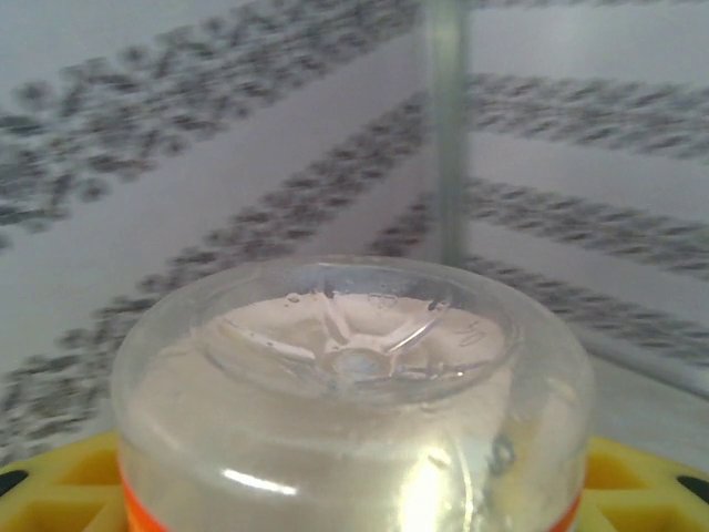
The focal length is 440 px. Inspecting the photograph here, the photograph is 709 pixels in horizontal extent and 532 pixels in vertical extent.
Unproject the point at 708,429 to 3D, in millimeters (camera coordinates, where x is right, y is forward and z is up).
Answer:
(431, 515, -191)

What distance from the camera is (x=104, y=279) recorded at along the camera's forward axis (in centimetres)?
28.3

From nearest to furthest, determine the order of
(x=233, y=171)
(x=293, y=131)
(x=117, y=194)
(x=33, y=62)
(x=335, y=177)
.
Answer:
(x=33, y=62) → (x=117, y=194) → (x=233, y=171) → (x=293, y=131) → (x=335, y=177)

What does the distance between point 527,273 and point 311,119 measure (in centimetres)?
39.9

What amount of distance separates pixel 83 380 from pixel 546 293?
1.864 feet

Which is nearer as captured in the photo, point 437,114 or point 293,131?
point 293,131

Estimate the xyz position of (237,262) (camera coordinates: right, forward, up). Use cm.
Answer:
(-9.2, 36.6, 0.6)

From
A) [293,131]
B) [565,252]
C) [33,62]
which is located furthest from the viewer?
[565,252]

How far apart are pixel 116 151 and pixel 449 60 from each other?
0.370 m

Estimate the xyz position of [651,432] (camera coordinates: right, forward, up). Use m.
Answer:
(0.370, 0.523, -0.198)

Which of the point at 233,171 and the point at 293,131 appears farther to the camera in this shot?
the point at 293,131

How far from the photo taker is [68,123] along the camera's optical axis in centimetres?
23.8

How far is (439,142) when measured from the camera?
54.1 centimetres

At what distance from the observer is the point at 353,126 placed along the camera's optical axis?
1.394ft

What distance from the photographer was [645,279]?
20.21 inches

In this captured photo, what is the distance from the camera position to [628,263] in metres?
0.514

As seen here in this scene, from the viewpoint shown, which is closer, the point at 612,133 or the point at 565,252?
the point at 612,133

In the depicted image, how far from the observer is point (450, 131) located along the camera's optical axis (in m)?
0.536

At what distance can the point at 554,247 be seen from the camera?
567 millimetres

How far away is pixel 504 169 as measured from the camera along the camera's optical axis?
0.543 meters

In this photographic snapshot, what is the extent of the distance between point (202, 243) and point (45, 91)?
138 millimetres

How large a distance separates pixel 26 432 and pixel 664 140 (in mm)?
579

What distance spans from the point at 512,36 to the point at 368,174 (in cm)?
20.5
